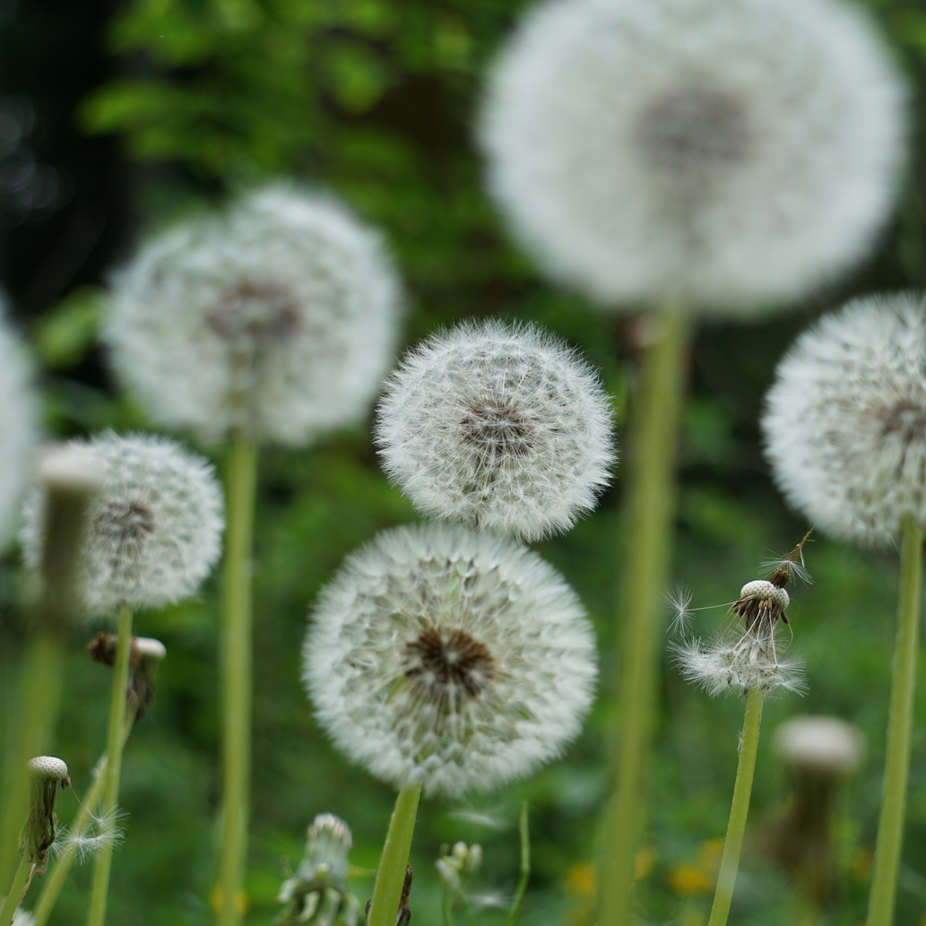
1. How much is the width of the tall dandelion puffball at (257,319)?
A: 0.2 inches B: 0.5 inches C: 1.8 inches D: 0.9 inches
C
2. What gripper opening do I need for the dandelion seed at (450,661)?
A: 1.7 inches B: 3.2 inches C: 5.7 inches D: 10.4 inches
A
